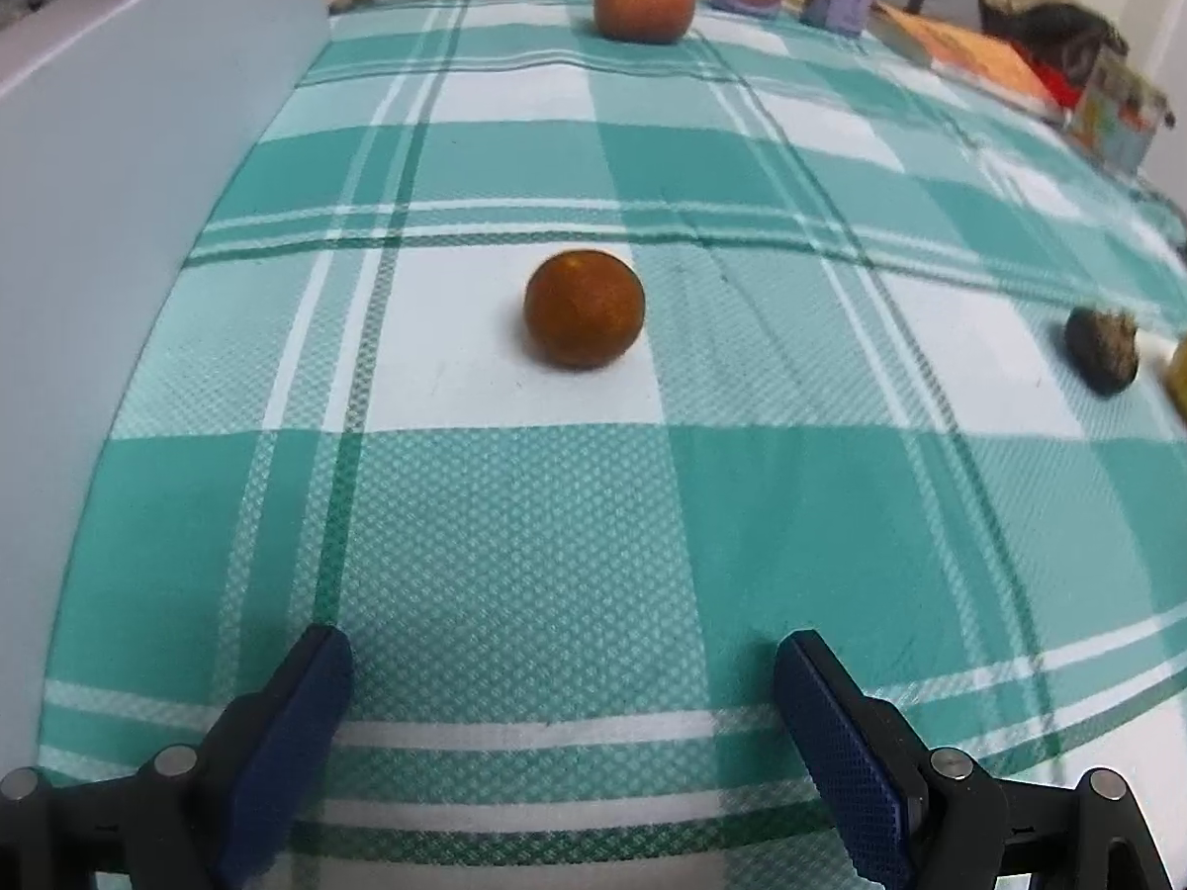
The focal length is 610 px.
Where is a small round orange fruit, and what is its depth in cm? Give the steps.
Pixel: (586, 297)
Endpoints: (523, 309), (644, 309)
Apparent size = 644 − 523 = 121 px
Physical size ≈ 3.1 cm
Depth = focal length × physical size / apparent size = 610 × 3.1 / 121 = 15.6 cm
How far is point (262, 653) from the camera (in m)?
0.115
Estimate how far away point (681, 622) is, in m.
0.123
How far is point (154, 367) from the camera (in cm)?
15.7
